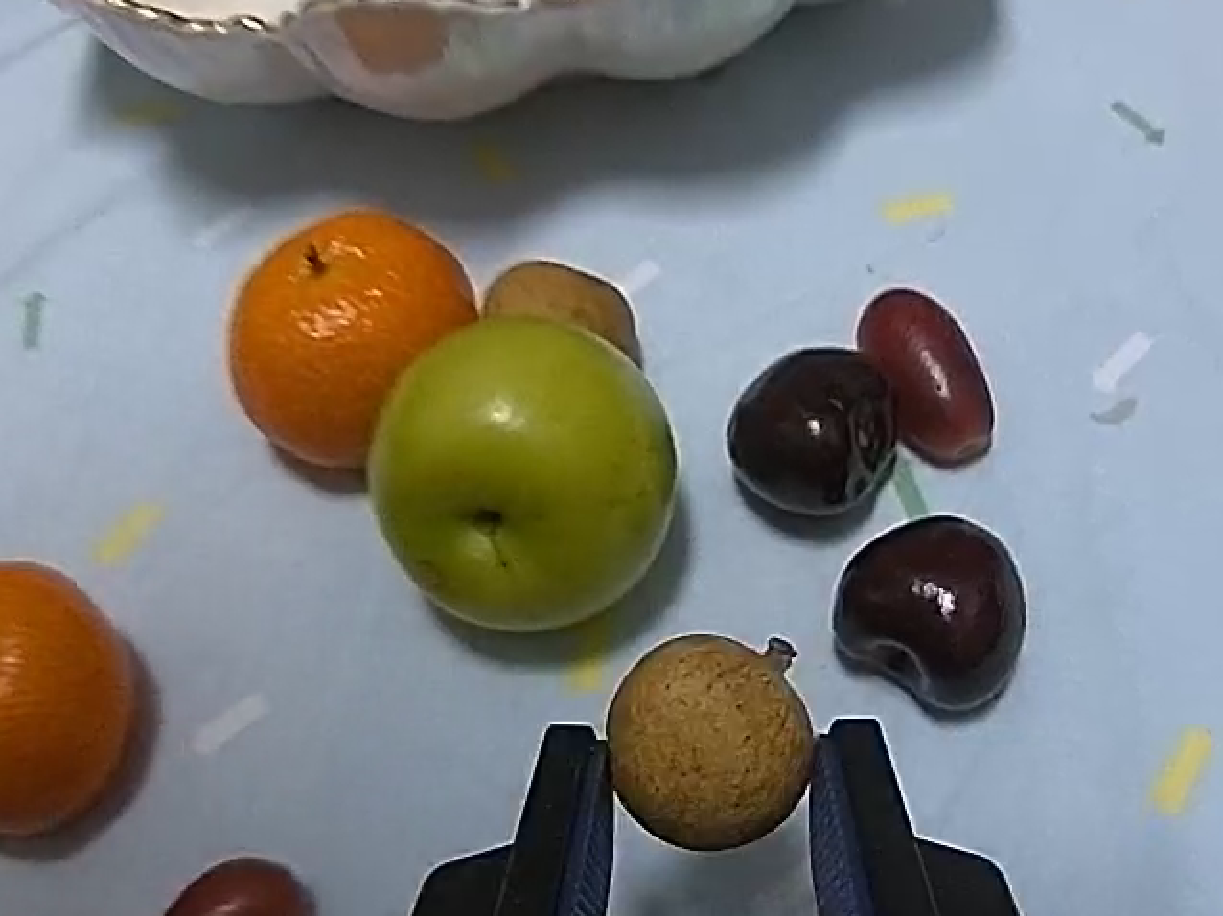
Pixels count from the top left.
Operator: Suppose scene points in front of the lens get negative z values. Which object's z is the minimum of the two, the green apple or the tan longan?
Robot: the green apple
Operator: If claim one is that the green apple is narrower than the tan longan and claim two is that the green apple is wider than the tan longan, which is accurate, claim two or claim one?
Robot: claim two
Operator: Suppose the tan longan were placed in the green apple's spot. Would it appear smaller in the camera image than it does now?
Robot: yes
Operator: Rotate this image 180 degrees: would the green apple then appear lower than the tan longan?
Robot: yes
